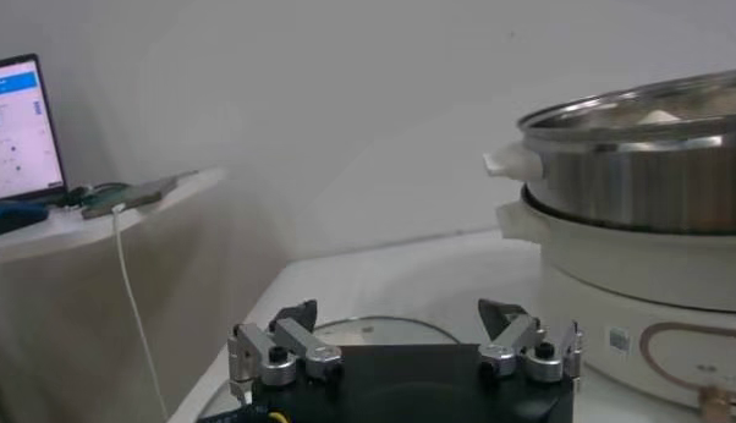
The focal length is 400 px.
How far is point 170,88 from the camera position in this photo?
0.742 m

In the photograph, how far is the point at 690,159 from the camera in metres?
0.233

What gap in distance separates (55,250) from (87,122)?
510mm

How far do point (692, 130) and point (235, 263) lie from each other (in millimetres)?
772

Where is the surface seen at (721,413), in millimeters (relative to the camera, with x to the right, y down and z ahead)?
(239, 136, 262)

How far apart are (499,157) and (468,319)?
21.0cm

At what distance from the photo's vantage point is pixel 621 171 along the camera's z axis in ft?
0.863

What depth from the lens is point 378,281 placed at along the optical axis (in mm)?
631

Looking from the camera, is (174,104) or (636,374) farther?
(174,104)

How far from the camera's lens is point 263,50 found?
2.296ft

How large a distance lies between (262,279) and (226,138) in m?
0.288

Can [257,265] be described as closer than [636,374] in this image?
No

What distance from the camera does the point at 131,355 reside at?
3.023 ft

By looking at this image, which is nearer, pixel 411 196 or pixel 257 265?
pixel 411 196

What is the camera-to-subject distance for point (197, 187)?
585 millimetres

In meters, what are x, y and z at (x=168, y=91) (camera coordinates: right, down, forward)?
(-0.367, -0.221, 0.743)

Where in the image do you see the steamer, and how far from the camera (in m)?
(649, 192), 0.254 m

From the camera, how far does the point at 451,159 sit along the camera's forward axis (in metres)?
0.711
